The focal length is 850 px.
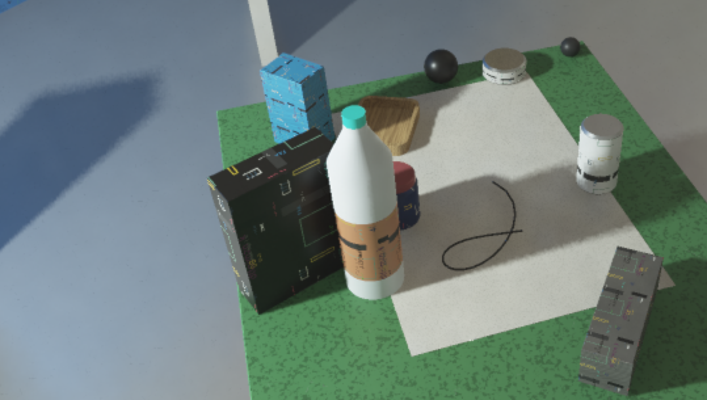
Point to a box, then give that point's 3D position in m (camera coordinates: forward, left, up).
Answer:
[280,219], at (1.176, 0.100, -0.027)

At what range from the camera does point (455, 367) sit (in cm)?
115.0

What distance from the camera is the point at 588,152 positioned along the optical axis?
131.1 centimetres

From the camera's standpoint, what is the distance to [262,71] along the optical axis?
1448 mm

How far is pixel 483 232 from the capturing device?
1.328 meters

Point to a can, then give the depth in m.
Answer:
(504, 66), 1.597 m

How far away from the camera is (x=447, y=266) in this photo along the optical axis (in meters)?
1.280

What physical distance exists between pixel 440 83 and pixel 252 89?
4.450ft

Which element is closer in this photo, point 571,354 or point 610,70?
point 571,354

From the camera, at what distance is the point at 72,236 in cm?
242.8

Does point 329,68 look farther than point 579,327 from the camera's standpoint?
Yes

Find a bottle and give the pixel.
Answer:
[366, 209]

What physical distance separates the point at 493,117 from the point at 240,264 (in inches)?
23.03

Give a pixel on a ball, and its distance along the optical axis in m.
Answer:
(441, 66), 1.590 m

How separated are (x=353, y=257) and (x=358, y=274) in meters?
0.034

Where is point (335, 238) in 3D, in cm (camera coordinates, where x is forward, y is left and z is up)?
(126.0, 2.7, -5.6)

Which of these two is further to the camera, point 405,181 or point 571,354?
point 405,181

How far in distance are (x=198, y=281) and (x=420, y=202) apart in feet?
3.332

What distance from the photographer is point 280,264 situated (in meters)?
1.224

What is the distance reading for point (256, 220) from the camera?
115.2 centimetres

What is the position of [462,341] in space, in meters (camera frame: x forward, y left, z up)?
(1.179, -0.151, -0.197)
